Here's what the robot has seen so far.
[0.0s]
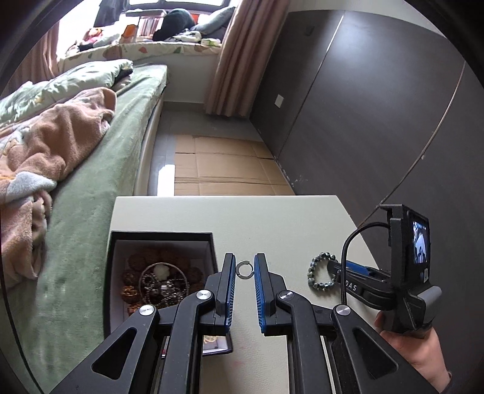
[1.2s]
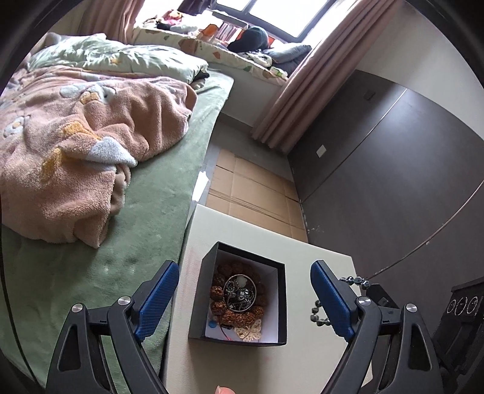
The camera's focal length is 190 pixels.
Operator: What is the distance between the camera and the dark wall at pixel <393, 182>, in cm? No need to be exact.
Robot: about 68 cm
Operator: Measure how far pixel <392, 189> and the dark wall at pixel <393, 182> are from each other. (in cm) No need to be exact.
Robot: about 4 cm
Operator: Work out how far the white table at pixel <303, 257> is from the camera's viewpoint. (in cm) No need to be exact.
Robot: about 36 cm
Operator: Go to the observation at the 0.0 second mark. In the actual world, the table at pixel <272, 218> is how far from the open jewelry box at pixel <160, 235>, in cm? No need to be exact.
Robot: about 18 cm
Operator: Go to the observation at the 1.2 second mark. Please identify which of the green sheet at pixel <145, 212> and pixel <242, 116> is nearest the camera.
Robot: the green sheet at pixel <145, 212>
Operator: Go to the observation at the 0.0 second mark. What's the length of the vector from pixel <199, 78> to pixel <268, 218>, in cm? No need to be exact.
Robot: about 151 cm
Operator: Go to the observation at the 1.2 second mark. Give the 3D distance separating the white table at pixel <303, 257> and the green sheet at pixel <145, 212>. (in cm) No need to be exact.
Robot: about 31 cm
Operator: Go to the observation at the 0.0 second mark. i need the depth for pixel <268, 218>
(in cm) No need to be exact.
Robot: about 29 cm
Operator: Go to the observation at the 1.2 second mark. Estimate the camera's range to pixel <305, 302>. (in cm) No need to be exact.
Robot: about 30 cm
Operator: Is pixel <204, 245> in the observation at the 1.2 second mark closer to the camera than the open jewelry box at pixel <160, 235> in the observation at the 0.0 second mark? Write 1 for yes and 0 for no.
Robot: 0
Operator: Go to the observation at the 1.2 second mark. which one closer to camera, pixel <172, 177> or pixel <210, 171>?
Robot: pixel <172, 177>
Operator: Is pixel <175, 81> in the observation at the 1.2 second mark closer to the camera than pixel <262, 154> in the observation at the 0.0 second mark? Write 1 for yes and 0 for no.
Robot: 1
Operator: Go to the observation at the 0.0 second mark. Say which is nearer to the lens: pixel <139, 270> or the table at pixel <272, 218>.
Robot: pixel <139, 270>
